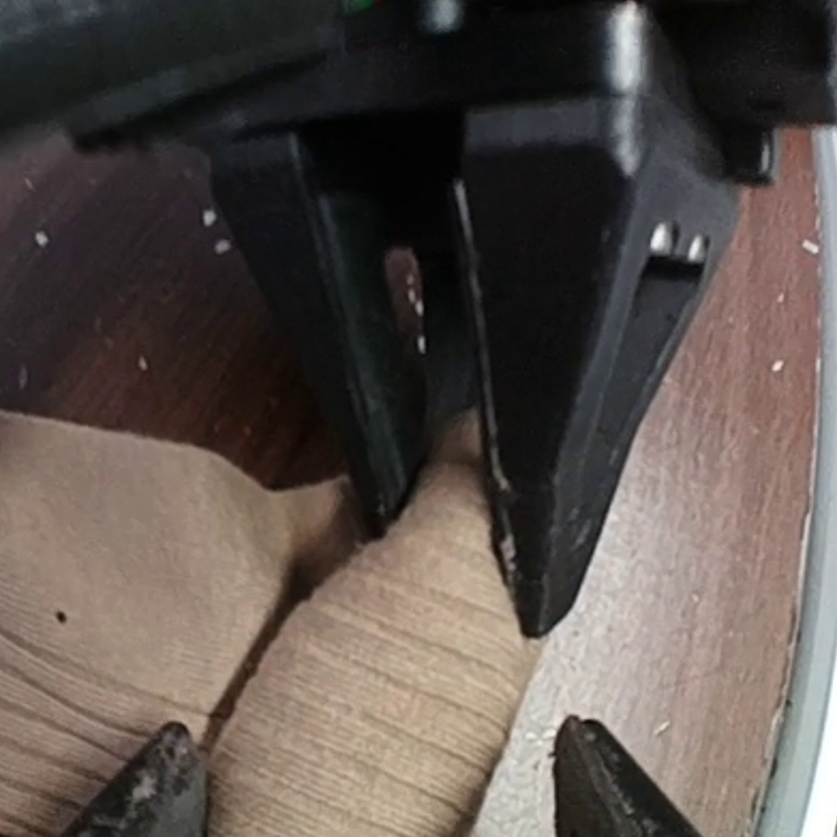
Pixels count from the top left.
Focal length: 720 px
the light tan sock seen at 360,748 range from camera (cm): 9
